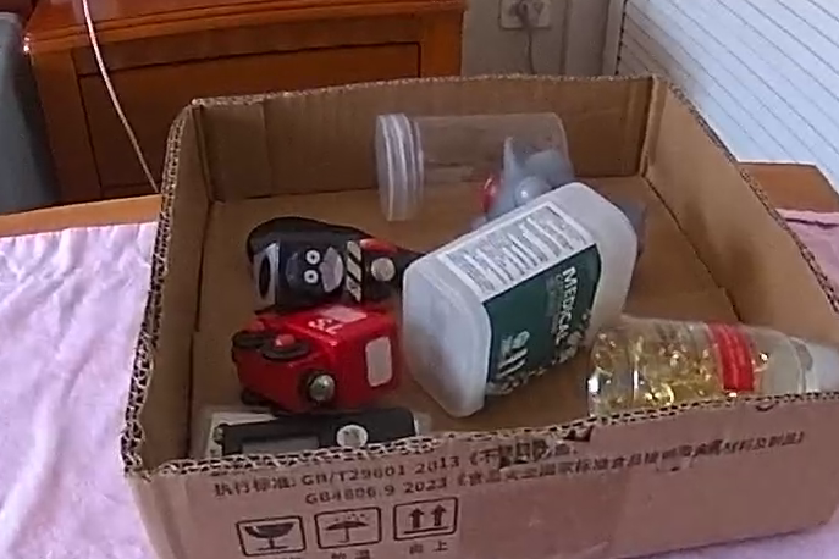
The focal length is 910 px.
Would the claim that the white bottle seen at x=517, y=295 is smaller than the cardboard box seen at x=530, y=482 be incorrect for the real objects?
No.

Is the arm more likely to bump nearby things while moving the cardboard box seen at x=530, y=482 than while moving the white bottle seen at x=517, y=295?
Yes.

